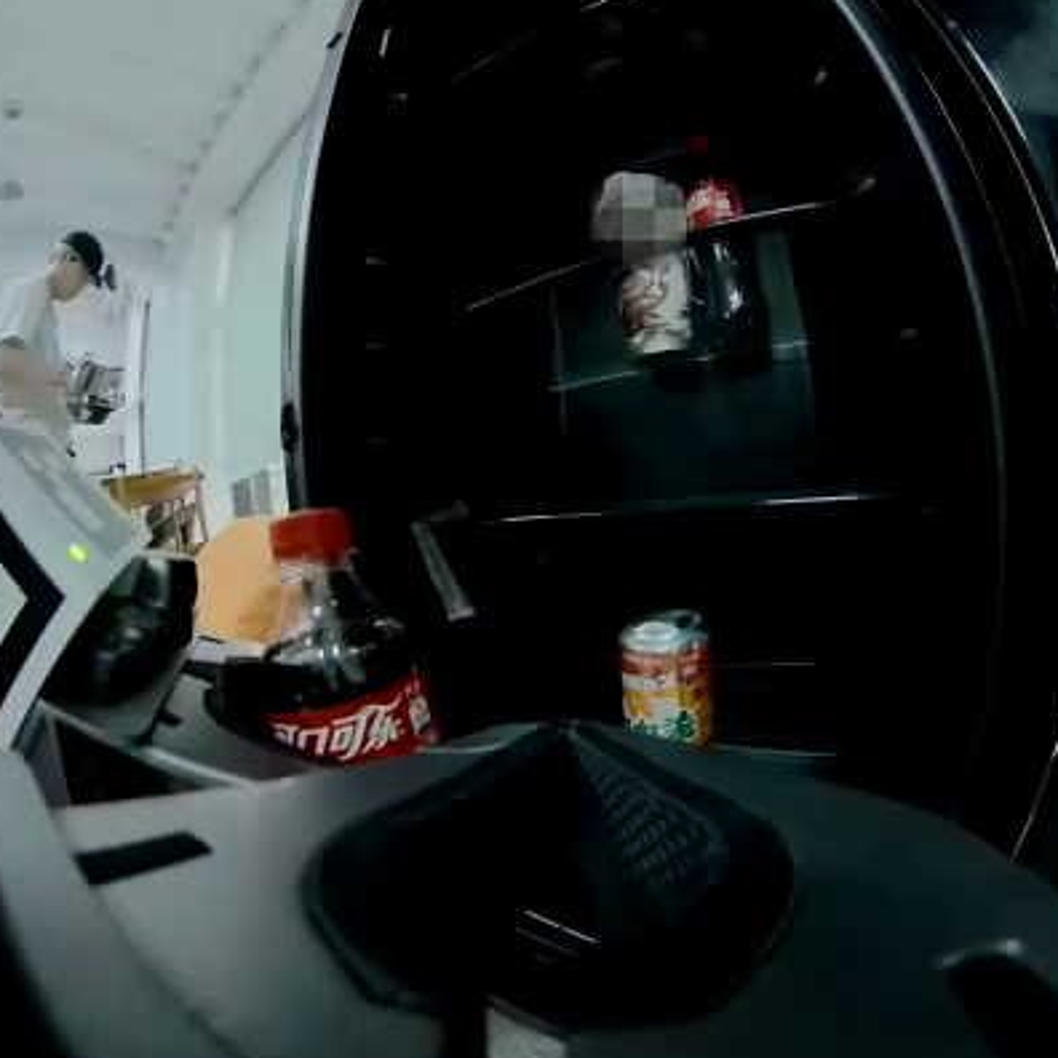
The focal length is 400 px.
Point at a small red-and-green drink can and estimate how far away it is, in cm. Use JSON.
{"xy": [661, 679], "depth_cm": 24.9}
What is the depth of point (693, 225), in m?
0.326
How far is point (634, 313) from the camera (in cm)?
35.5
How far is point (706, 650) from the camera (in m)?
0.254
